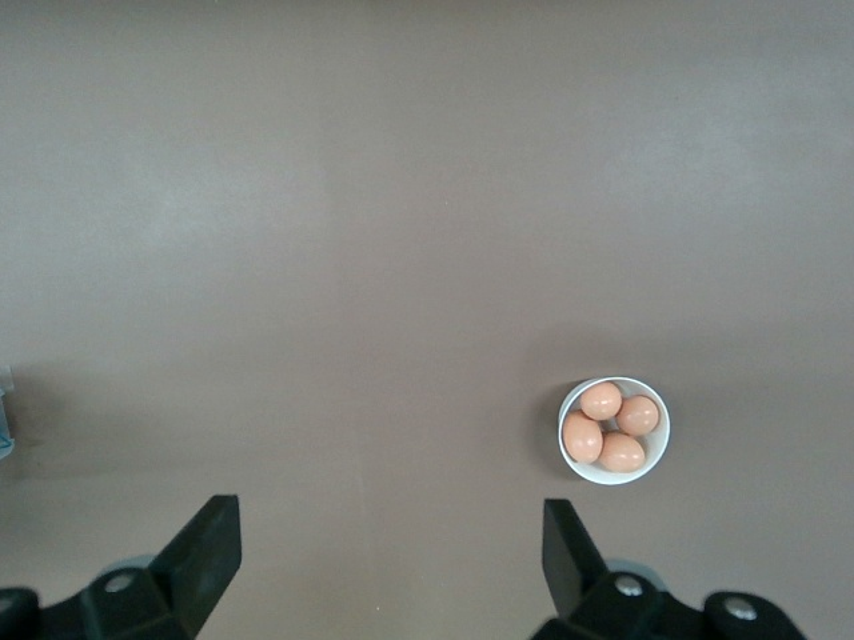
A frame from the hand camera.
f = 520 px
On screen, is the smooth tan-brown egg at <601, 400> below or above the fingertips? above
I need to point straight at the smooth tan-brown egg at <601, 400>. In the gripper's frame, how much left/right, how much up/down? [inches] right 7.6; down 2.6
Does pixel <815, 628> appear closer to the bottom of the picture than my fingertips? yes
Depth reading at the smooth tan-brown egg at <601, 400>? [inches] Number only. 21.2
